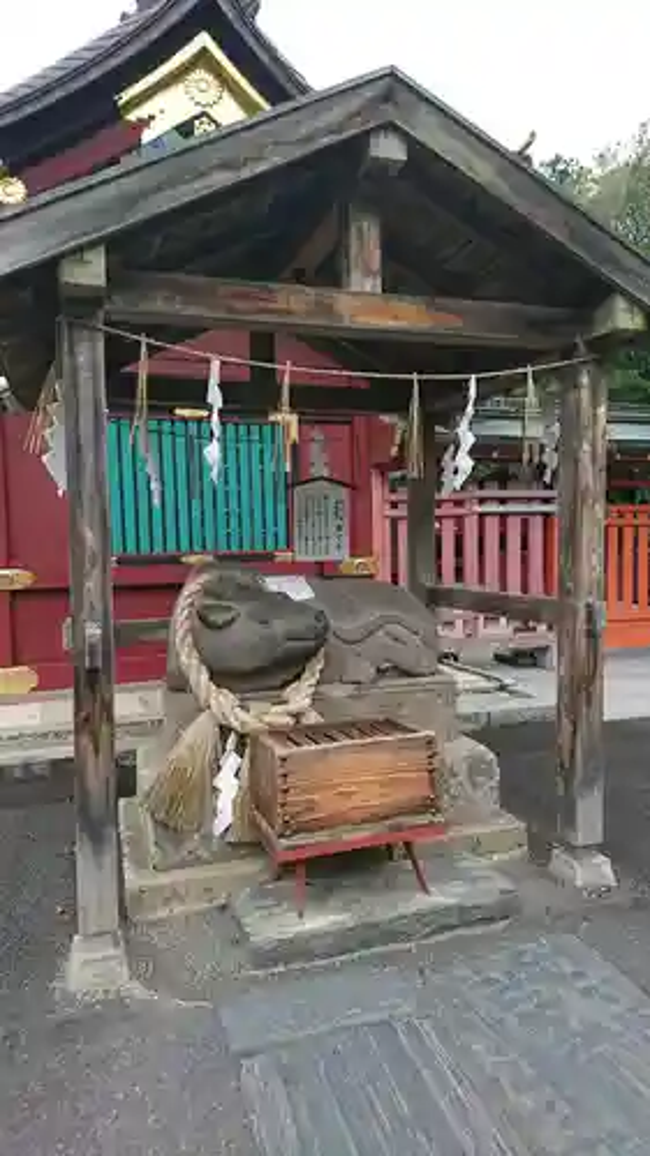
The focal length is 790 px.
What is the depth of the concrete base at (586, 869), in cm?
372.9
